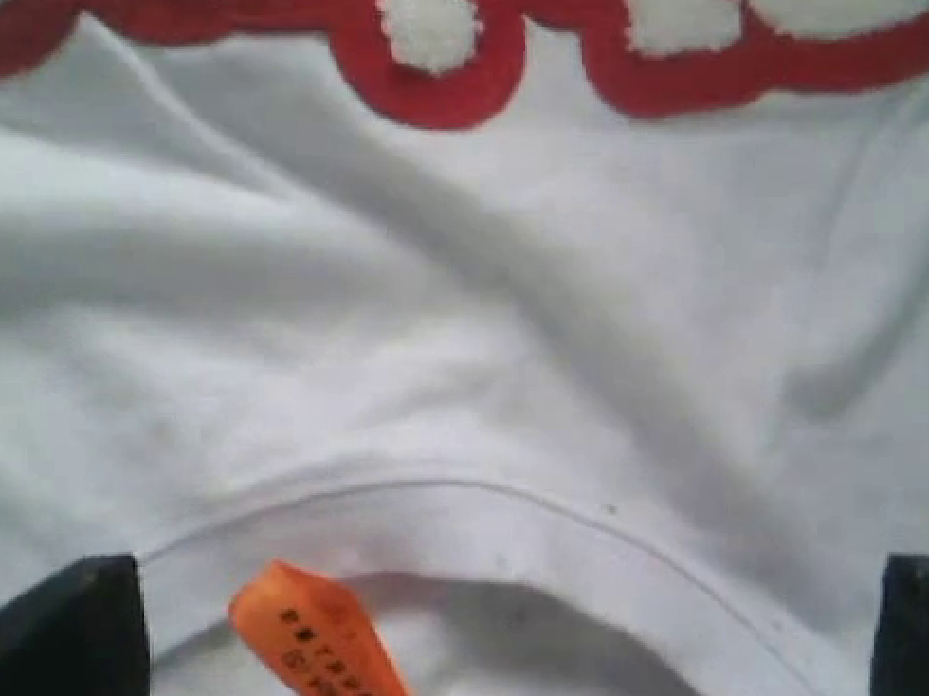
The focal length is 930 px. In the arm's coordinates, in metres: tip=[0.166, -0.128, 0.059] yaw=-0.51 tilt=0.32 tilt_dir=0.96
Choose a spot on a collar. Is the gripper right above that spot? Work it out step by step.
Collar: at (474, 511)
Spot straight below the gripper: (504, 525)
Offset right in the image: about -0.006 m
Offset up in the image: about 0.002 m
Image right, in the arm's axes = (cos(yaw), sin(yaw)) = (cos(-0.51), sin(-0.51)) = (0.873, -0.488)
Image up, in the arm's axes = (-sin(yaw), cos(yaw)) = (0.488, 0.873)
Move = offset right * image right + offset up * image up = -0.006 * (0.873, -0.488) + 0.002 * (0.488, 0.873) = (-0.004, 0.005) m
New position = tip + move = (0.166, -0.128) + (-0.004, 0.005) = (0.162, -0.123) m
Length of the move = sqrt((-0.004)^2 + 0.005^2) = 0.006 m
Lined up (within 0.02 m)? 0.006 < 0.02, so yes
